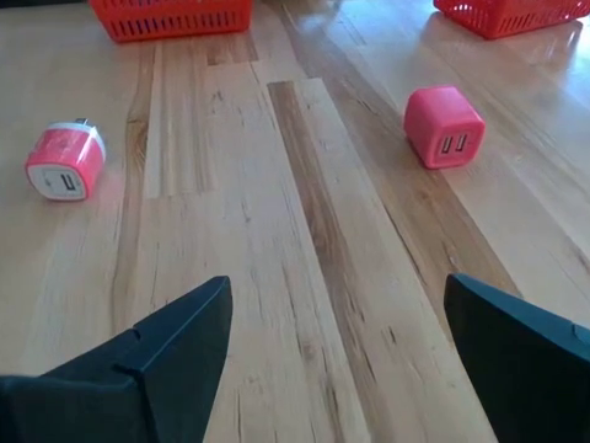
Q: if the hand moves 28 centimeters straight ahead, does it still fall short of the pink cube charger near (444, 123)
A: no
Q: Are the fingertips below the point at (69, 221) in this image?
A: Yes.
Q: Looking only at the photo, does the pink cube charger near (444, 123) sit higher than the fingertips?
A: Yes.
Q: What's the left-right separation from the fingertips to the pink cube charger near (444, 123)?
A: About 64 millimeters to the right, I think.
